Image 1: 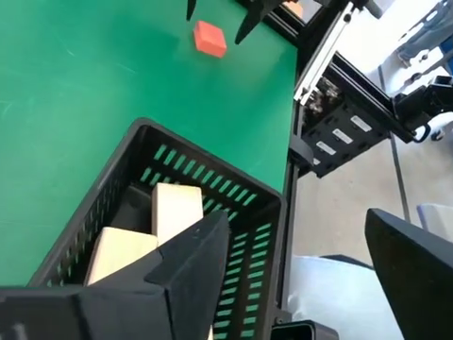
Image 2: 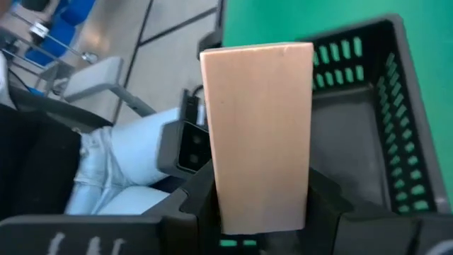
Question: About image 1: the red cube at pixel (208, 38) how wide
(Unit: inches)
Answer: I'd estimate 1.4 inches.

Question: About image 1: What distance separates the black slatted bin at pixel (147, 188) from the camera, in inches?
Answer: I'd say 8.3 inches.

